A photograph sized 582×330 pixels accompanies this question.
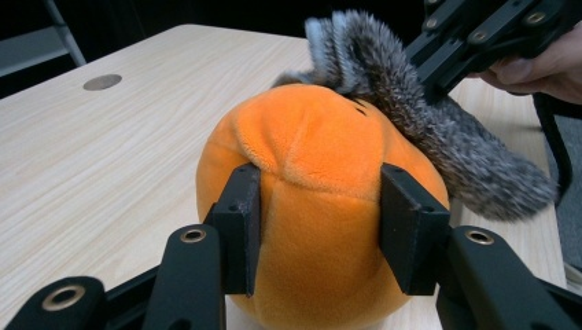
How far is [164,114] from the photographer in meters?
0.336

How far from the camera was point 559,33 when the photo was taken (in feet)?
0.495

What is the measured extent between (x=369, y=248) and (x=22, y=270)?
0.771 ft

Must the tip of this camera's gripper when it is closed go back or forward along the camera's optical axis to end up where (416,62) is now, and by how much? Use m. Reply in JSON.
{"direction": "forward", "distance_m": 0.048}

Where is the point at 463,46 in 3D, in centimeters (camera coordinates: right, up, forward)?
(8.7, 6.0, 15.0)

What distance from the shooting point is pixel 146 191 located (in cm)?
24.6

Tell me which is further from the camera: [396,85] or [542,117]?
[542,117]

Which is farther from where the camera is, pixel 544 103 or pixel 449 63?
pixel 544 103

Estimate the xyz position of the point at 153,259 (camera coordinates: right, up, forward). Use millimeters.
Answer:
(-92, -63, 199)

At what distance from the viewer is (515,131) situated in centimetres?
28.5

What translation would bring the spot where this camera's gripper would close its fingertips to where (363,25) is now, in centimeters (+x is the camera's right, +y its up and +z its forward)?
(2.4, 7.3, 2.5)

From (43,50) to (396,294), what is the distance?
2.149 meters

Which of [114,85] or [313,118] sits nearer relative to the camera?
[313,118]

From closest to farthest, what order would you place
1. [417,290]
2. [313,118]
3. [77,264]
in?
[417,290], [313,118], [77,264]

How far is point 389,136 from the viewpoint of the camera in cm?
10.8

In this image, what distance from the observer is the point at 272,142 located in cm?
9.2

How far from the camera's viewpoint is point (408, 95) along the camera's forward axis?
145 millimetres

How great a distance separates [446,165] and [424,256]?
0.303 feet

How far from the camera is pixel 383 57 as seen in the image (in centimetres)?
14.1

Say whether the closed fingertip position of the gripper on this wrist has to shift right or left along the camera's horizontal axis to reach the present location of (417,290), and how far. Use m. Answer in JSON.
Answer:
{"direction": "right", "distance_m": 0.021}

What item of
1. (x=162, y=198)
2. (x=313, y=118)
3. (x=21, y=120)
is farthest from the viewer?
(x=21, y=120)

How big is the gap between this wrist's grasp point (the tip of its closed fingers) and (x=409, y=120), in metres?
0.066

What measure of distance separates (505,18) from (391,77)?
2.57 inches

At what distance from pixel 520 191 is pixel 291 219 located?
11.9cm

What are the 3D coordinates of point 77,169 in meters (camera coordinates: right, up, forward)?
(-0.196, -0.004, 0.272)

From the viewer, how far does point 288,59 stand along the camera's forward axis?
0.433 metres

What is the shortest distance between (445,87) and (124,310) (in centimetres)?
16.0
